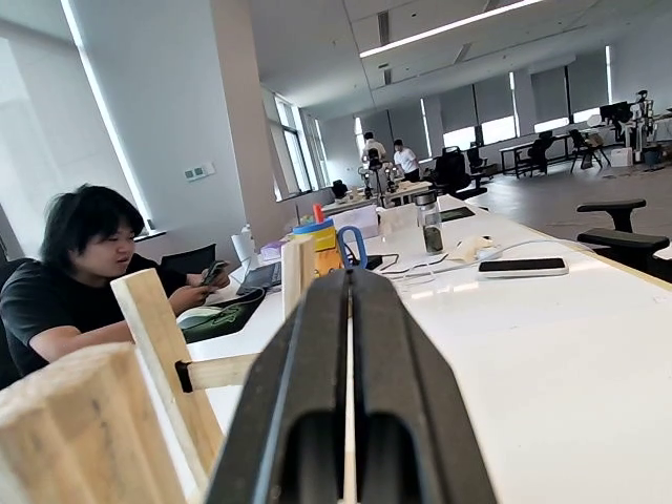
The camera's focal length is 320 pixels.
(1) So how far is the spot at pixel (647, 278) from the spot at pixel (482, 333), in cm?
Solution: 29.5 centimeters.
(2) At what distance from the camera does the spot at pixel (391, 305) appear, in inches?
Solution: 2.8 inches.
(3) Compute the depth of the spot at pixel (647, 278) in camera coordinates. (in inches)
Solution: 20.1 inches.
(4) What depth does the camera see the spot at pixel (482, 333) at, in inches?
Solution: 18.8 inches.
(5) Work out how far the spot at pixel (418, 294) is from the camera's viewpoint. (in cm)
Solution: 68.1 centimeters.
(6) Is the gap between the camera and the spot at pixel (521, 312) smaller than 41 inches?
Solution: Yes.
